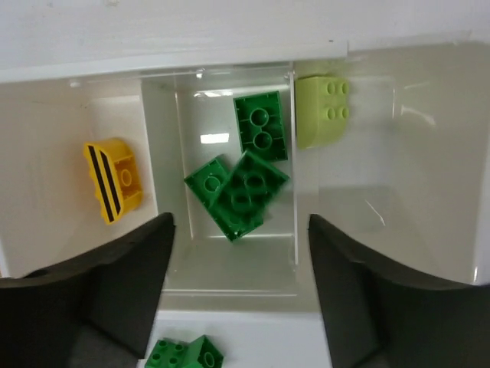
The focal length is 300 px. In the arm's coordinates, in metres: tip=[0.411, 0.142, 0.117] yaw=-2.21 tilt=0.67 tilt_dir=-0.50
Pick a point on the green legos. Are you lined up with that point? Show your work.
Green legos: at (243, 188)
Where the gripper would land if it went straight down: (254, 189)
Offset right in the image: about -0.008 m
Offset up in the image: about 0.000 m
Image right, in the arm's axes = (cos(yaw), sin(yaw)) = (cos(-2.21), sin(-2.21)) = (-0.597, -0.803)
Image up, in the arm's axes = (-sin(yaw), cos(yaw)) = (0.803, -0.597)
Move = offset right * image right + offset up * image up = -0.008 * (-0.597, -0.803) + 0.000 * (0.803, -0.597) = (0.005, 0.006) m
Goal = tip + move = (0.411, 0.142) + (0.005, 0.006) = (0.416, 0.148) m
Distance to move = sqrt(0.005^2 + 0.006^2) = 0.008 m
Lined up (within 0.02 m)? 0.008 < 0.02, so yes
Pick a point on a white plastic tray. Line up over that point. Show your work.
White plastic tray: at (398, 192)
Where the gripper would land if it went straight down: (254, 189)
Offset right in the image: about 0.110 m
Offset up in the image: about -0.008 m
Image right, in the arm's axes = (cos(yaw), sin(yaw)) = (cos(-2.21), sin(-2.21)) = (-0.597, -0.803)
Image up, in the arm's axes = (-sin(yaw), cos(yaw)) = (0.803, -0.597)
Move = offset right * image right + offset up * image up = 0.110 * (-0.597, -0.803) + (-0.008) * (0.803, -0.597) = (-0.072, -0.084) m
Goal = tip + move = (0.411, 0.142) + (-0.072, -0.084) = (0.339, 0.058) m
Distance to move = sqrt((-0.072)^2 + (-0.084)^2) = 0.111 m
Already lined up (within 0.02 m)? 0.111 >= 0.02, so no
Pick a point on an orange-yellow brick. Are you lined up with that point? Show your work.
Orange-yellow brick: at (113, 179)
Where the gripper would land if it went straight down: (254, 189)
Offset right in the image: about -0.102 m
Offset up in the image: about 0.006 m
Image right, in the arm's axes = (cos(yaw), sin(yaw)) = (cos(-2.21), sin(-2.21)) = (-0.597, -0.803)
Image up, in the arm's axes = (-sin(yaw), cos(yaw)) = (0.803, -0.597)
Move = offset right * image right + offset up * image up = -0.102 * (-0.597, -0.803) + 0.006 * (0.803, -0.597) = (0.066, 0.078) m
Goal = tip + move = (0.411, 0.142) + (0.066, 0.078) = (0.477, 0.220) m
Distance to move = sqrt(0.066^2 + 0.078^2) = 0.102 m
Lined up (within 0.02 m)? 0.102 >= 0.02, so no
